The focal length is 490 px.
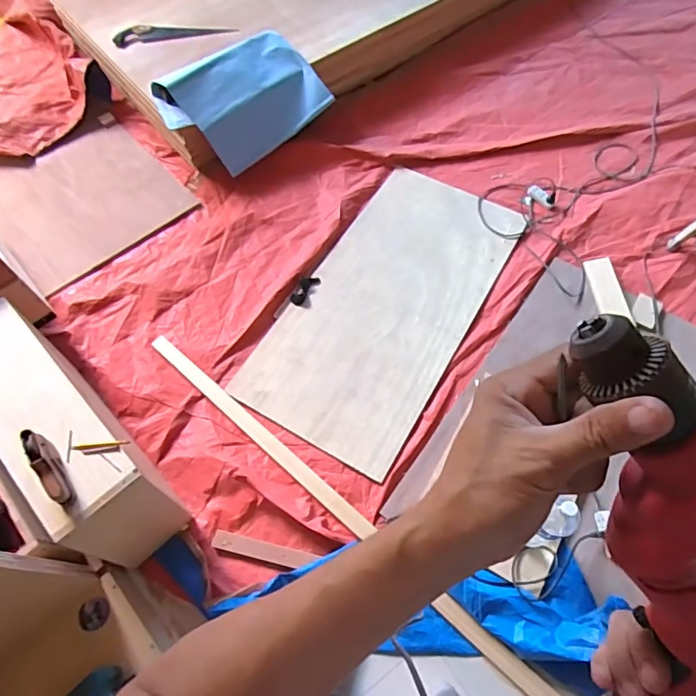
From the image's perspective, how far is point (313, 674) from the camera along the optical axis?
0.922 feet

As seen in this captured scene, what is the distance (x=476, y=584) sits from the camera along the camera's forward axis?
118.3 cm

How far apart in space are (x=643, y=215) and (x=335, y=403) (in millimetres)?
1301

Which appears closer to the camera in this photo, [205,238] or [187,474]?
[187,474]

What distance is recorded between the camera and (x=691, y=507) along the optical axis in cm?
21.9

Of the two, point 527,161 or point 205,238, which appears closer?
point 205,238

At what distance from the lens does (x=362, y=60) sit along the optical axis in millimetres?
2043

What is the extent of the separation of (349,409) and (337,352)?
19.2 cm

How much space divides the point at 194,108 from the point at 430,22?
1.13 m

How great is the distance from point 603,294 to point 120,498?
1512 mm

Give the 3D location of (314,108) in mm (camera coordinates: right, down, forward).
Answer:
(-129, -926, 1896)

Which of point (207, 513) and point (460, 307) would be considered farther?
point (460, 307)

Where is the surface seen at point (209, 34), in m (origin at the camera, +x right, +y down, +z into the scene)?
(-0.532, -1.207, 1.892)

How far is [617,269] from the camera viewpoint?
65.62 inches

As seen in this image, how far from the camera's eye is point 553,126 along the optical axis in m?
2.03

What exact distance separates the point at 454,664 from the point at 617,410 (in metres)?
1.19

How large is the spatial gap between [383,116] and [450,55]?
52.3cm

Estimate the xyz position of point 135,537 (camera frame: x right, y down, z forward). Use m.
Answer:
(-0.496, 0.442, 1.143)

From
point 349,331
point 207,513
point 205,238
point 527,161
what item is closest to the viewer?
point 207,513

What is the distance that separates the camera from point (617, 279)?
5.344 feet

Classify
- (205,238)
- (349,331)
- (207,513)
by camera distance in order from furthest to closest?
(205,238), (349,331), (207,513)

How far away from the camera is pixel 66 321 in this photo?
62.05 inches

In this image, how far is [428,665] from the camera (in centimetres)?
114.8
